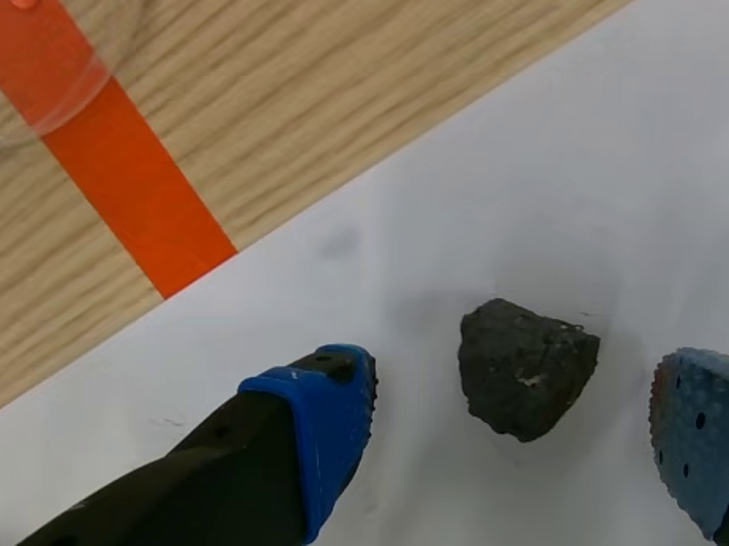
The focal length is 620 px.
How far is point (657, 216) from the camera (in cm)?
11.1
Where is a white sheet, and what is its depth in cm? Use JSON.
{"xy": [693, 179], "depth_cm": 10.8}
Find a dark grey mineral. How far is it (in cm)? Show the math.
Location: (527, 362)
Opposite edges: (497, 430), (538, 316)
Apparent size = sqrt((538 - 497)^2 + (430 - 316)^2) = 121 px
Real size: about 2.2 cm
Depth = focal length * real size / apparent size = 620 * 2.2 / 121 = 11.3 cm
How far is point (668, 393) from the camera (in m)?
0.122
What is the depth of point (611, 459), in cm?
13.2
